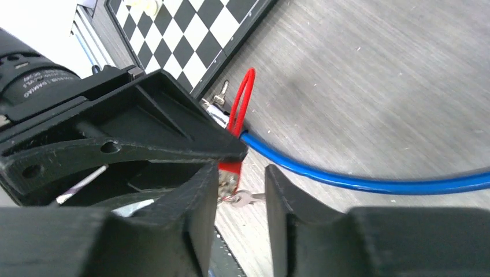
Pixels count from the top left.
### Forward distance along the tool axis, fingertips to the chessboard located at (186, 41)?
25 centimeters

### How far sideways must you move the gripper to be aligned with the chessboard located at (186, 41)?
left 8 centimeters

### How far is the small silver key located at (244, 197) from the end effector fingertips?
4 centimeters

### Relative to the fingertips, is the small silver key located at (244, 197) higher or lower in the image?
lower

